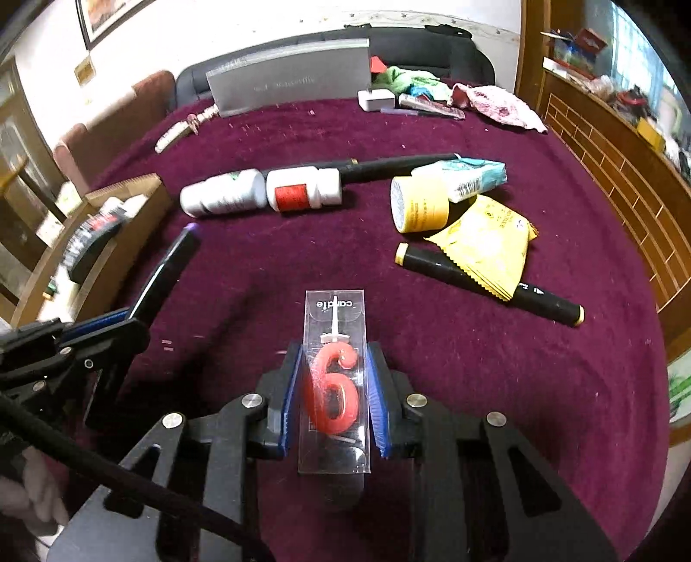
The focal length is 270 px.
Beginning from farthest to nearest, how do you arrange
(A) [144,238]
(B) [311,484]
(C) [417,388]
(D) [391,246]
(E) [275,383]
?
(A) [144,238]
(D) [391,246]
(C) [417,388]
(B) [311,484]
(E) [275,383]

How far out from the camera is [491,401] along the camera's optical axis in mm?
123

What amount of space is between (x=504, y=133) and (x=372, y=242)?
1.004ft

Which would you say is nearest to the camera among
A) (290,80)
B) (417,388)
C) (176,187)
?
(417,388)

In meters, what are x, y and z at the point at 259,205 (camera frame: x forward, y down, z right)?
(0.219, -0.070, -0.063)

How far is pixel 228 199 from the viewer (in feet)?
0.692

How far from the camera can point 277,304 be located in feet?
0.573

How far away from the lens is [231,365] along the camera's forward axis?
6.06 inches

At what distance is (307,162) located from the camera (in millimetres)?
266

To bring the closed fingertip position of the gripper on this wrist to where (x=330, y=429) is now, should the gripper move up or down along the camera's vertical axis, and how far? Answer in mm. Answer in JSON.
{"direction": "down", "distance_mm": 23}

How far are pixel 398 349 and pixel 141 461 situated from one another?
0.136 metres

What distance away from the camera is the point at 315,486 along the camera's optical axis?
0.362ft

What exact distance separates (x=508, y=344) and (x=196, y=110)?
0.736 m

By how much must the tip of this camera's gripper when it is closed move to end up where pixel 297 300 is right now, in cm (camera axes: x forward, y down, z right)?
(4.6, -2.8, -2.4)

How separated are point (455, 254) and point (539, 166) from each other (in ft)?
0.787

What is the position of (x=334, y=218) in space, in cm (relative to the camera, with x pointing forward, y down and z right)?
(21.3, -5.5, 0.1)

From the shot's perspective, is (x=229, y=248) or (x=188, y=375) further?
(x=229, y=248)

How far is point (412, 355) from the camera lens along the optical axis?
5.74 inches

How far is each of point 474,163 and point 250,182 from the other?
201mm

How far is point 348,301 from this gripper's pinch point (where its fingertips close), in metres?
0.030

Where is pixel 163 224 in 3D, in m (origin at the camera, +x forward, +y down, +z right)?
(0.243, -0.067, -0.183)

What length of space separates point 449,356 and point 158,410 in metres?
0.190

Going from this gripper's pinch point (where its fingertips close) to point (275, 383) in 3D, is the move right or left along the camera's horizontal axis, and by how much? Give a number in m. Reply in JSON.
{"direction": "left", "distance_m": 0.021}

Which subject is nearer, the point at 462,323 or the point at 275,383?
the point at 275,383

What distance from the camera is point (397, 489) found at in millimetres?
105

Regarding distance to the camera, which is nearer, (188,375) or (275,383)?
(275,383)

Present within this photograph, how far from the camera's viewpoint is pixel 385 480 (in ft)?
0.358
